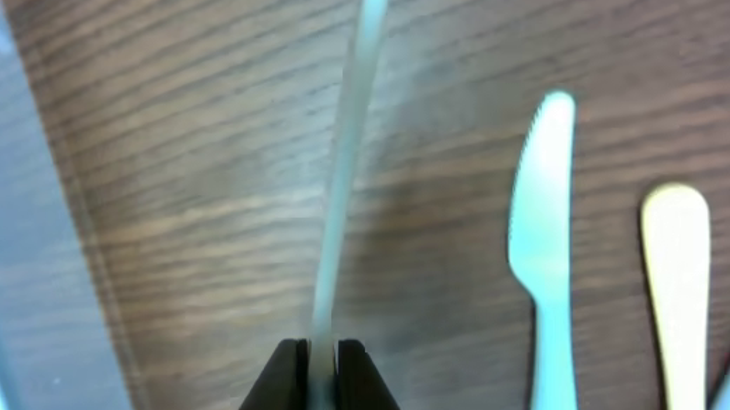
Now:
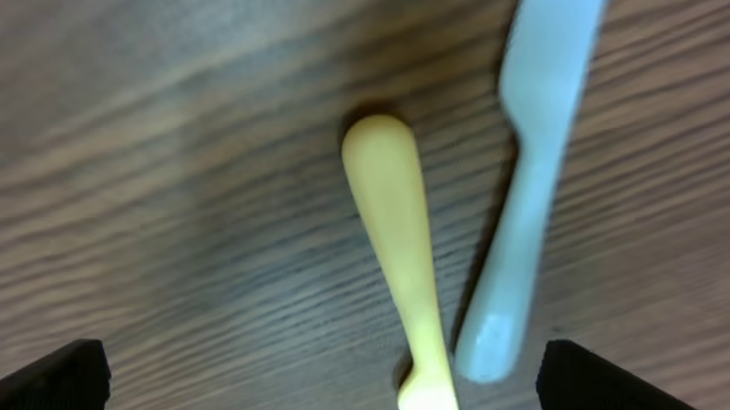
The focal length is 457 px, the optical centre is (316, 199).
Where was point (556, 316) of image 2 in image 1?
out of view
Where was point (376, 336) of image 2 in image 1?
[628, 385]
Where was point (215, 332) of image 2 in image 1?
[479, 351]
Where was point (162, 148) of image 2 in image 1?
[489, 180]
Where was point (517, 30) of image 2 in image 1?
out of view
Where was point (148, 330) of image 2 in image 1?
[418, 339]
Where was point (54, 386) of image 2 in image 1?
on the gripper
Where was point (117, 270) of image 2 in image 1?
[413, 276]
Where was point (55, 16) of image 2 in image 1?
[444, 73]
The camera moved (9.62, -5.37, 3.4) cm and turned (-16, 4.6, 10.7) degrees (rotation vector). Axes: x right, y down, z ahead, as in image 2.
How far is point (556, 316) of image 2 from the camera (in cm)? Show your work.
Same point in image 1: out of view, so can't triangulate
Estimated depth ≈ 16.6 cm
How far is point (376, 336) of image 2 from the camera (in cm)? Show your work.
Same point in image 1: (628, 385)
Lens distortion: small
With the camera's turn undone = (628, 385) rotated by (16, -4.6, -10.7) degrees = (577, 193)
Disparity in x = 577 - 376 = 201 px
Pixels from centre = 577 - 316 = 261 px
Depth = (focal length · move right - pixels from centre · move ahead) / disparity = (457 · 9.62 - 261 · 3.4) / 201 = (4396.34 - 887.4) / 201 = 3508.94 / 201 = 17.5 cm
